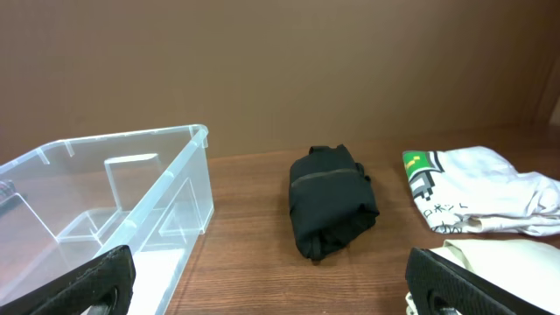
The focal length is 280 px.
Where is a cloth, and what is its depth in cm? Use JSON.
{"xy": [333, 208], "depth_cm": 32.0}
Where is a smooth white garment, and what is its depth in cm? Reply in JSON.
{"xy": [516, 262], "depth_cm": 22.5}
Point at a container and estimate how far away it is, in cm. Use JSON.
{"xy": [114, 189], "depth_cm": 46.6}
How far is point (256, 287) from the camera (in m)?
0.311
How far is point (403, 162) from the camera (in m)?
0.479
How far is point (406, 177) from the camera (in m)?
0.470
